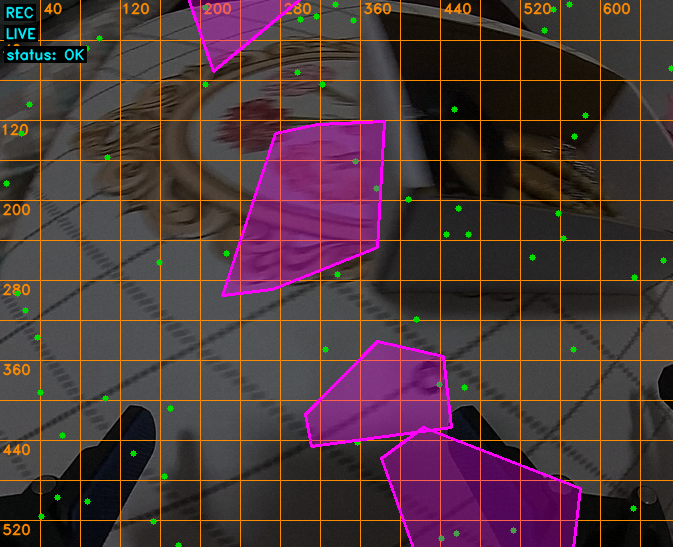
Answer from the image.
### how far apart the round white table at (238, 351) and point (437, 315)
Around 8.7 cm.

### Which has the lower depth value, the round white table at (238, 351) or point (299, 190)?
The round white table at (238, 351).

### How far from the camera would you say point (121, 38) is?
Around 25.9 cm.

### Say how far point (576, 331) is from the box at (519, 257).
Around 7.0 cm.

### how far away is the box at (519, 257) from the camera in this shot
Around 12.5 cm.

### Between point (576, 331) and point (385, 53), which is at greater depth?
Point (576, 331).

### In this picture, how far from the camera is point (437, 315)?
Around 15.3 cm.

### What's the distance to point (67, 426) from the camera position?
Around 12.0 cm.

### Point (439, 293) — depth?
Around 15.7 cm.

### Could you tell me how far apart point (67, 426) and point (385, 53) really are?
Around 21.1 cm.

